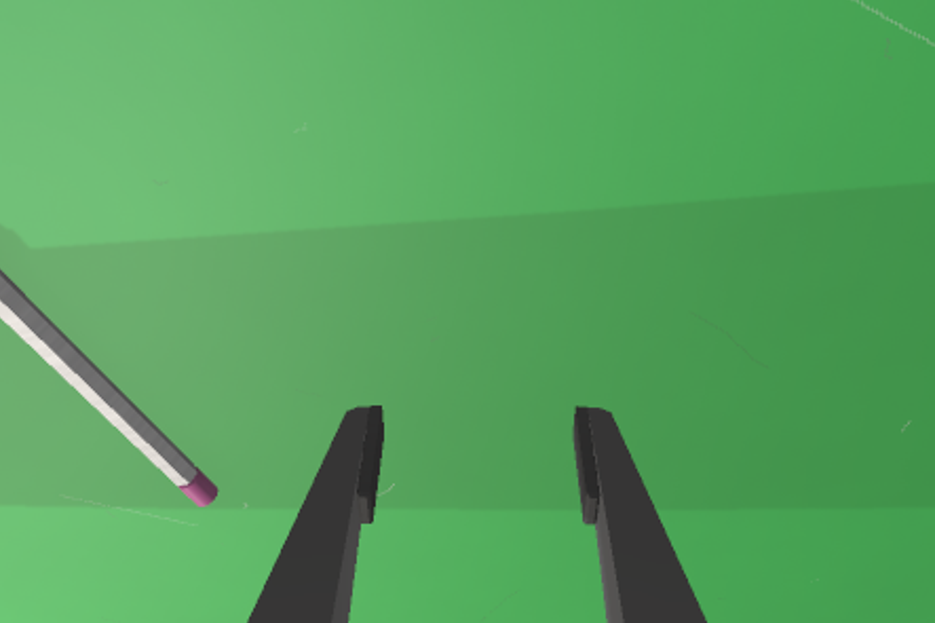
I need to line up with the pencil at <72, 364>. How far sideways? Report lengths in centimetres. left 11 cm
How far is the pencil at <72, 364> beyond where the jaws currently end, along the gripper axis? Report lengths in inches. 3 in
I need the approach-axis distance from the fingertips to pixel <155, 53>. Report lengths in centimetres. 8 cm
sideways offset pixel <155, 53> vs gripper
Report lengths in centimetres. left 6 cm
